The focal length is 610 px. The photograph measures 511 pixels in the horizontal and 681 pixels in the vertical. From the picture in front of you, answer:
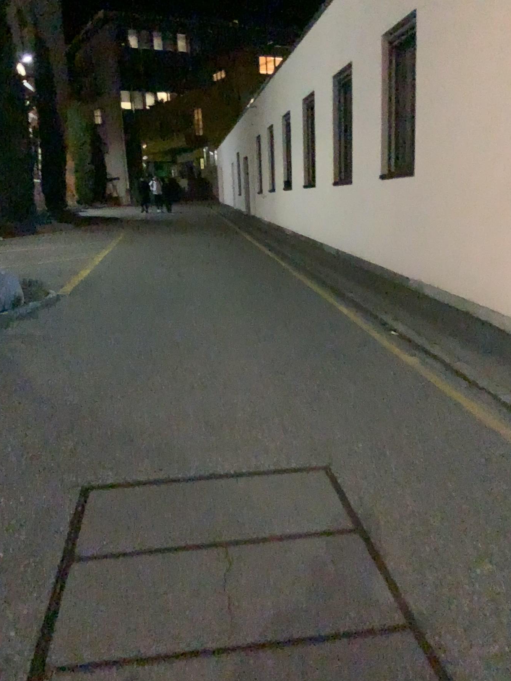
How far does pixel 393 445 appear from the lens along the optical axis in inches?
128

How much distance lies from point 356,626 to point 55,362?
11.4ft

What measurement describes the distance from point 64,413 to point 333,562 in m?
2.10

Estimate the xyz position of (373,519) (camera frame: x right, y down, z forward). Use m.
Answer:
(0.49, 0.75, 2.54)

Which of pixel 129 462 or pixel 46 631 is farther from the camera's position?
pixel 129 462

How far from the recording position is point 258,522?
100 inches

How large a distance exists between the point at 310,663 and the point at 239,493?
1039mm

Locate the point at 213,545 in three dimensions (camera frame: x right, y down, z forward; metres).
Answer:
(-0.17, 0.80, 2.39)

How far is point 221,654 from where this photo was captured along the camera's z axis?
184cm

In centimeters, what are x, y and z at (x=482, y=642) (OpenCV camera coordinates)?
(69, 92, 186)

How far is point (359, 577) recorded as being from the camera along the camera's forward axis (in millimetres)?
2181

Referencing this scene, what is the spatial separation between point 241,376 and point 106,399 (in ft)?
3.19

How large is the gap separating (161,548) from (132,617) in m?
0.39

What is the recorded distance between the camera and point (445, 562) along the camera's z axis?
2246mm

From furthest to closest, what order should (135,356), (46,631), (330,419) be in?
(135,356)
(330,419)
(46,631)

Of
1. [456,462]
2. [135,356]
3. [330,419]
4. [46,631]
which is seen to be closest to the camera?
[46,631]

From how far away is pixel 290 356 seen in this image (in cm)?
483

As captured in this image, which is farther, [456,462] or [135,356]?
[135,356]

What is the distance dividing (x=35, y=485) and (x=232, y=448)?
999 millimetres

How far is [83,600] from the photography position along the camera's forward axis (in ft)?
6.86

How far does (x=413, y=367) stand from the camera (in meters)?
4.54

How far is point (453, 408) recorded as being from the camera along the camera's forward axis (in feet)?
12.4
